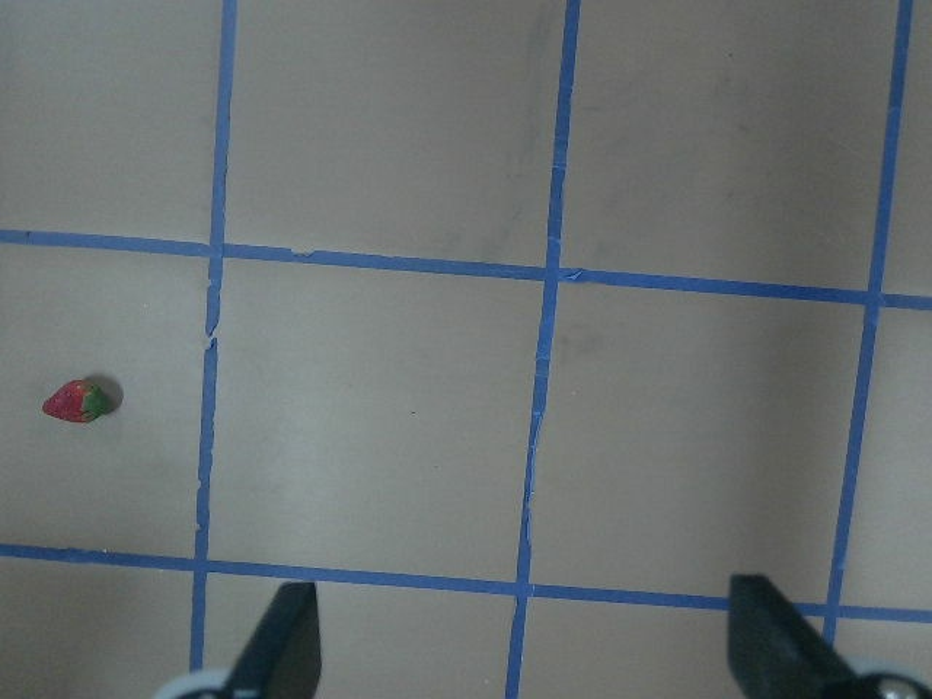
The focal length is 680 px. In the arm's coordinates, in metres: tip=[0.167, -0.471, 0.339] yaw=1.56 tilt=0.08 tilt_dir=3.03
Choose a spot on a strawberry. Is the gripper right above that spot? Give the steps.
Strawberry: at (79, 401)
Where the gripper would land: (486, 421)
Offset right in the picture ≈ -0.283 m
Offset up in the picture ≈ 0.023 m
Picture right, in the arm's axes = (cos(yaw), sin(yaw)) = (cos(1.56), sin(1.56)) = (0.011, 1.000)
Picture up, in the arm's axes = (-sin(yaw), cos(yaw)) = (-1.000, 0.011)
Move = offset right · picture right + offset up · picture up = -0.283 · (0.011, 1.000) + 0.023 · (-1.000, 0.011) = (-0.026, -0.283) m
Goal = tip + move = (0.167, -0.471) + (-0.026, -0.283) = (0.141, -0.754) m
Distance to move = √((-0.026)² + (-0.283)²) = 0.284 m
Lined up (within 0.02 m)? 0.284 ≥ 0.02, so no
